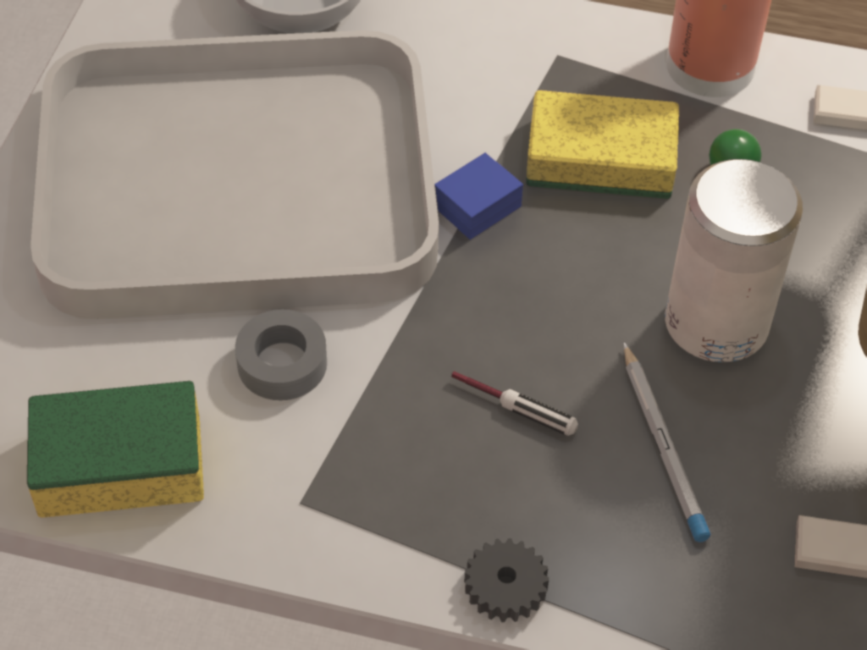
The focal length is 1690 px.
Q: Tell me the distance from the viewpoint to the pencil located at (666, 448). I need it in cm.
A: 100.9
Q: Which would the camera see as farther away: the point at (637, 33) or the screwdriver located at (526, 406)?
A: point at (637, 33)
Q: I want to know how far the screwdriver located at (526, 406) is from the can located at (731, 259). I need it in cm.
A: 15.3
